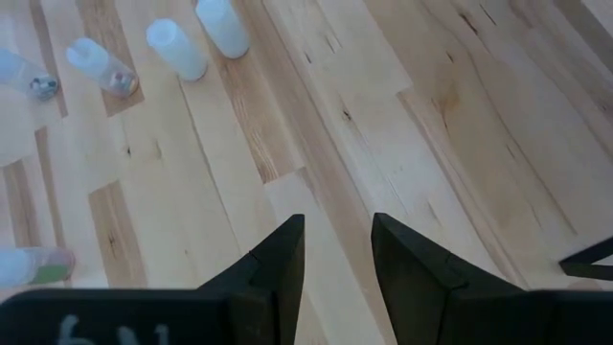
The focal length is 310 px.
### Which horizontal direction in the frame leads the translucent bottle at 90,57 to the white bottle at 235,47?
right

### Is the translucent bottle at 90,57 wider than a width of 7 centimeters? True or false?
false

